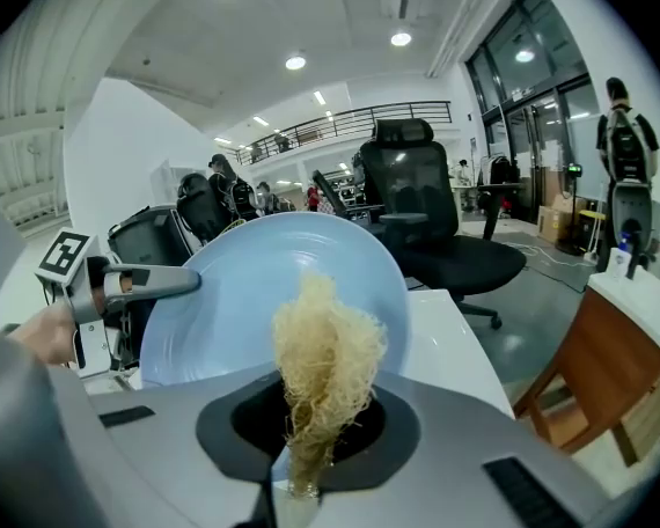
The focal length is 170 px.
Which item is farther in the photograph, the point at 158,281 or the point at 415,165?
the point at 415,165

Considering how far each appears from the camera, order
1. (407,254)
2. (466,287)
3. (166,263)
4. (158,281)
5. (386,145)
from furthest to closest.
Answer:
(166,263) > (386,145) > (407,254) > (466,287) > (158,281)

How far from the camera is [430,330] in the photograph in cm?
30.2

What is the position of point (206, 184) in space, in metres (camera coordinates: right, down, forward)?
(-0.824, -0.553, 0.974)

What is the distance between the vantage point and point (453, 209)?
2.820 ft

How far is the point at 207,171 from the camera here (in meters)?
2.690

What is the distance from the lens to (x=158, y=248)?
971 millimetres

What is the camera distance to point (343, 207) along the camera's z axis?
123.4 cm

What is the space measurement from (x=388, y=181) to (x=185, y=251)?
1.611m

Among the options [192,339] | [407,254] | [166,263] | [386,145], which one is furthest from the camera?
[166,263]

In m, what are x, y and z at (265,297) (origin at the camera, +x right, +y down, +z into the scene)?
(-0.070, 0.036, 0.181)

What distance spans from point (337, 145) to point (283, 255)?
594.0 centimetres

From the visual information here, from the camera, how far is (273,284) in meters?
0.187

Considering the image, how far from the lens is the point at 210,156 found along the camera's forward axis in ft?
9.136

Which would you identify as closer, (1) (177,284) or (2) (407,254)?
(1) (177,284)

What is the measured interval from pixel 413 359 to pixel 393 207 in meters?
0.748

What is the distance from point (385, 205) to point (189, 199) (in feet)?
4.244

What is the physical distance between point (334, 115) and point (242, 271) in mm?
6476

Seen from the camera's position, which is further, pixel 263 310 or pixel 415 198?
pixel 415 198

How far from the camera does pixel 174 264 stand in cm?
108.4

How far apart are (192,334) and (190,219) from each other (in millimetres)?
1401

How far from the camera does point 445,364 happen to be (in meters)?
0.230

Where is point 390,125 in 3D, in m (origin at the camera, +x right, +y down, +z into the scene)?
(0.338, -0.748, 0.797)
